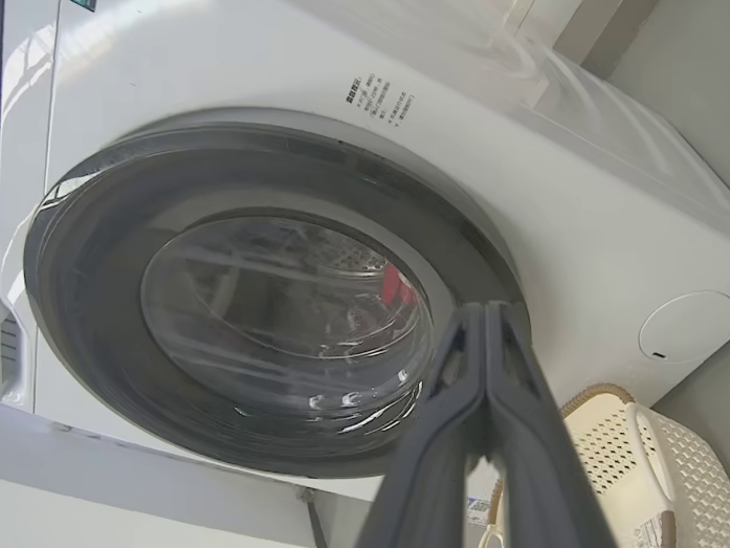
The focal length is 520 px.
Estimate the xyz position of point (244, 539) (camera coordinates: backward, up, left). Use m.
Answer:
(-1.645, -0.776, 0.341)

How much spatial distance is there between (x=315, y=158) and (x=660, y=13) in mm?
859

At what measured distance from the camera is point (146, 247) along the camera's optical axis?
47.4 centimetres

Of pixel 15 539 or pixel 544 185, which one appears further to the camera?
pixel 15 539

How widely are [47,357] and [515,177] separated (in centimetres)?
51.1

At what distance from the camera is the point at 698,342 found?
48.3 cm

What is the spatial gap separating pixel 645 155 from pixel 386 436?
0.413 meters

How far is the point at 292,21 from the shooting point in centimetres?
34.4

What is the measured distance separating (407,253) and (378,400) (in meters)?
0.257

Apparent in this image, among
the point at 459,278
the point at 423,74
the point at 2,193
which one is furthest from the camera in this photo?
the point at 2,193

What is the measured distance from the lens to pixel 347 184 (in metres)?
0.368

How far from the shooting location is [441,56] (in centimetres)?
39.6

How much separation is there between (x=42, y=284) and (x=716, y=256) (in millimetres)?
585

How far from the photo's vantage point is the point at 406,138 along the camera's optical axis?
382 millimetres

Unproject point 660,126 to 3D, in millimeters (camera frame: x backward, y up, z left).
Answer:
(-610, 196, -391)

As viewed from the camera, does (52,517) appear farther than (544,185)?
Yes

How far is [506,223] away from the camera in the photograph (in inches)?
16.53

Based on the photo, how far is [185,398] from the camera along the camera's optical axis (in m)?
0.603

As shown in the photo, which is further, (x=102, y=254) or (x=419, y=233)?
(x=102, y=254)

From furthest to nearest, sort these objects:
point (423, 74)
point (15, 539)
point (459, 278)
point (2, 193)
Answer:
point (15, 539)
point (2, 193)
point (459, 278)
point (423, 74)

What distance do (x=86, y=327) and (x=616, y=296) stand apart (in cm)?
49.1

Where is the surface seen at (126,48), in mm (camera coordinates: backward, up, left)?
(-376, 156, 163)

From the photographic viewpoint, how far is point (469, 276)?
16.04 inches
